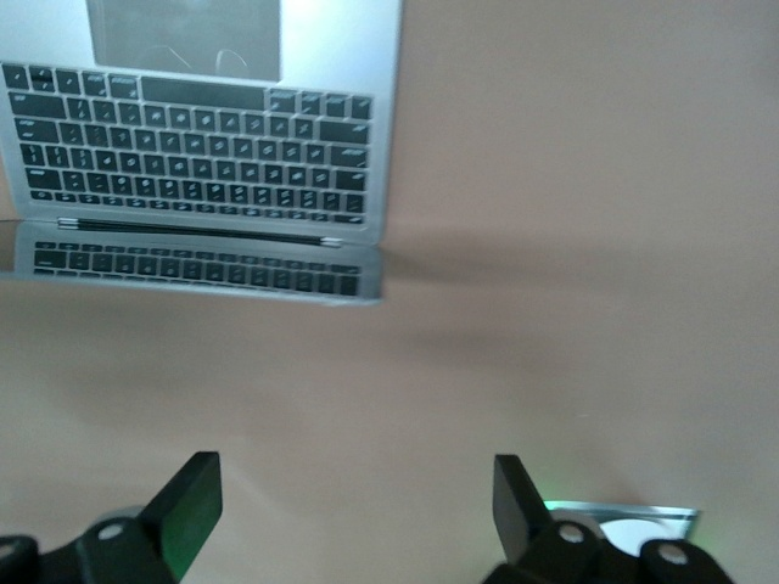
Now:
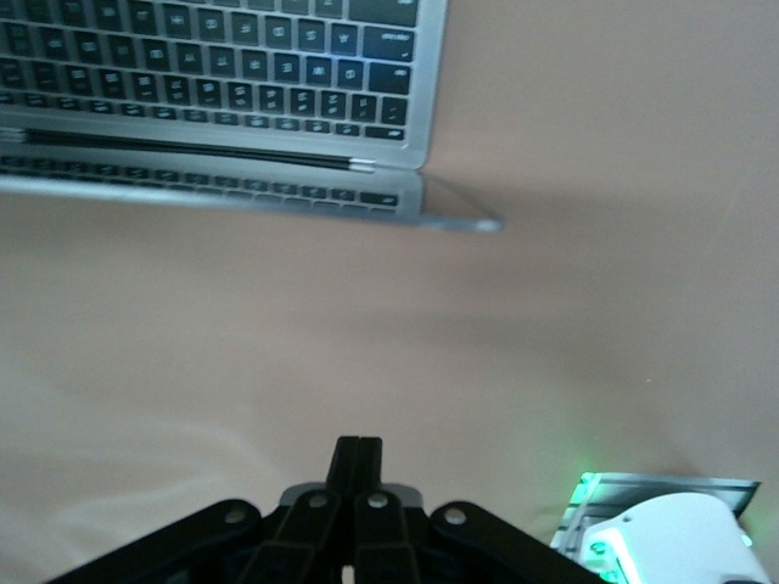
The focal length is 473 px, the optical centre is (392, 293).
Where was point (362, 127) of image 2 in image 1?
[330, 215]
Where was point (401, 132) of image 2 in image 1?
[360, 218]
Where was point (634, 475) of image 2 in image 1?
[587, 503]
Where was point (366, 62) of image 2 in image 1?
[332, 170]
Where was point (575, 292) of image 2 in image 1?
[511, 340]
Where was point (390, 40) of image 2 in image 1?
[348, 155]
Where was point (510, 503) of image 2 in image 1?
[475, 529]
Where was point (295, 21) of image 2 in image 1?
[279, 142]
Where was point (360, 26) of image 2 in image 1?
[327, 145]
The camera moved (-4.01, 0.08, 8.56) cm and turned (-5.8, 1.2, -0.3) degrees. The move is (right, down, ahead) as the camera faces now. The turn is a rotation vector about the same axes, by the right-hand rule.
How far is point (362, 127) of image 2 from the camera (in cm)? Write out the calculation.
Match in image 1: (330, 215)
Lens distortion: small
Corrected for the turn = (330, 215) rotated by (5.8, -1.2, 0.3) degrees = (319, 164)
Parallax in x = 319 − 362 = -43 px
Pixels from centre = 319 − 392 = -73 px
Depth = (focal length × move right − pixels from centre × move ahead) ÷ parallax = (473 × (-4.01) − (-73) × 8.56) ÷ (-43) = (-1896.73 − (-624.88)) ÷ (-43) = -1271.85 ÷ (-43) = 29.6 cm
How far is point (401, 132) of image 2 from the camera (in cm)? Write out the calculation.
Match in image 1: (360, 218)
Lens distortion: small
Corrected for the turn = (360, 218) rotated by (5.8, -1.2, 0.3) degrees = (350, 168)
Parallax in x = 350 − 401 = -51 px
Pixels from centre = 350 − 392 = -42 px
Depth = (focal length × move right − pixels from centre × move ahead) ÷ parallax = (473 × (-4.01) − (-42) × 8.56) ÷ (-51) = (-1896.73 − (-359.52)) ÷ (-51) = -1537.21 ÷ (-51) = 30.1 cm
